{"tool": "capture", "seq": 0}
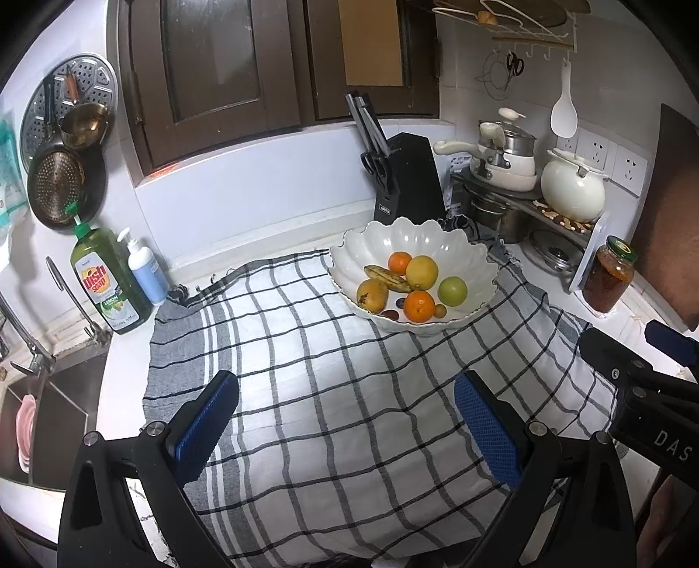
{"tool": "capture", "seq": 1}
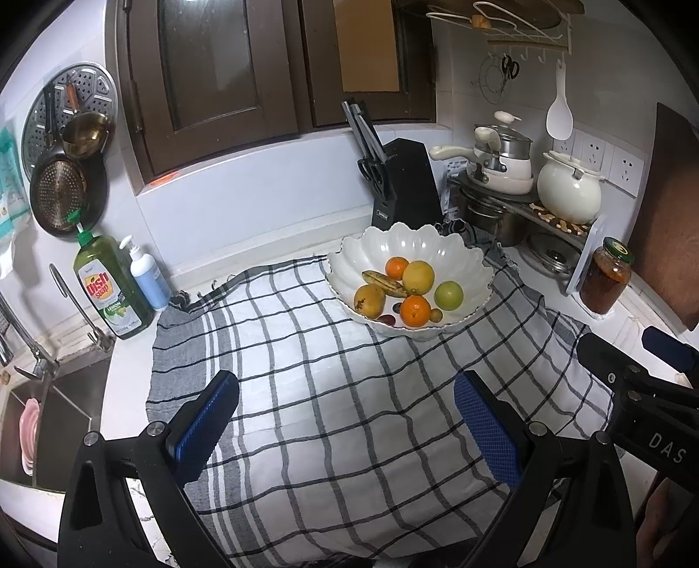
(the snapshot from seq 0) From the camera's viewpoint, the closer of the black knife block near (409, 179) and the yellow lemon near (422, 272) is the yellow lemon.
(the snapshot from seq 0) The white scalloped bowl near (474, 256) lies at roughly 0.454 m from the camera.
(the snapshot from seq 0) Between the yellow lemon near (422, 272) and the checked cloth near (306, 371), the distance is 0.240 m.
